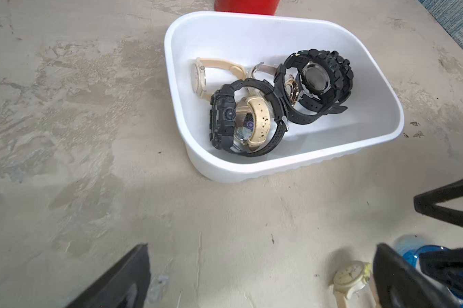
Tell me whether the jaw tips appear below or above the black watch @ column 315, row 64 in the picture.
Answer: The jaw tips appear below the black watch @ column 315, row 64 in the picture.
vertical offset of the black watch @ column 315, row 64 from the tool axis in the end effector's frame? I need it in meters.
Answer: The gripper should go 0.026 m up.
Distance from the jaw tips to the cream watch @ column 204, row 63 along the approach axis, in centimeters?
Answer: Estimated 19.7 cm.
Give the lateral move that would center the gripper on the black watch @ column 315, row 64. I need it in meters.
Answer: It's 0.062 m to the right.
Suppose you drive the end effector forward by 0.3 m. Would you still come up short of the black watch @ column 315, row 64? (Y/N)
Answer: N.
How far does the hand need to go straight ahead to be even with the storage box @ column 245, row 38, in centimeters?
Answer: 21.5 cm in the pointing direction.
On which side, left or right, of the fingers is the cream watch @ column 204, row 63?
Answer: Left, that's it.
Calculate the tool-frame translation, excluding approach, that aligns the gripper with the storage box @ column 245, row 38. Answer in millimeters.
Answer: It's 20 mm to the left and 51 mm up in the gripper's frame.
